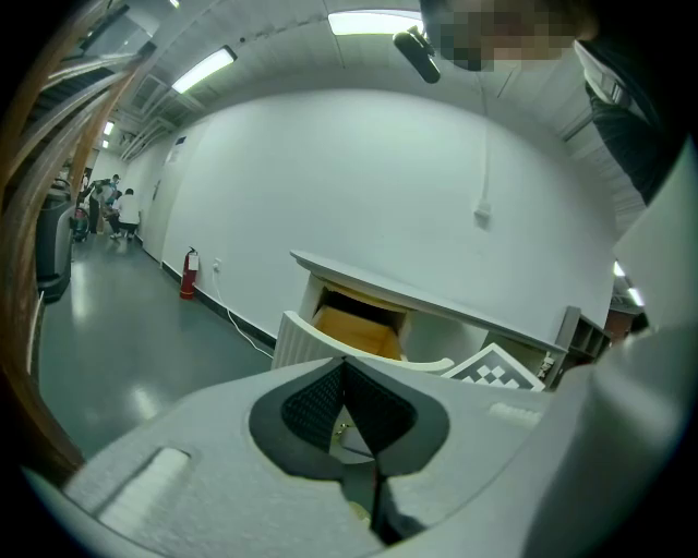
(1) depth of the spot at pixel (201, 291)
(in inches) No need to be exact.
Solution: Depth: 49 inches.
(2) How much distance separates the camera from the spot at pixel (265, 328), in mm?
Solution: Somewhere near 1113 millimeters.
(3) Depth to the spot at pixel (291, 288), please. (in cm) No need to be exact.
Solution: The camera is 105 centimeters from the spot at pixel (291, 288).
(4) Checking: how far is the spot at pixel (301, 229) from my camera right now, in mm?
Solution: 1020 millimeters or so.
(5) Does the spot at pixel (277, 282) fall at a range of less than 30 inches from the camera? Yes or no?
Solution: No.
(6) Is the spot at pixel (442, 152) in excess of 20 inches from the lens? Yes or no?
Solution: Yes.
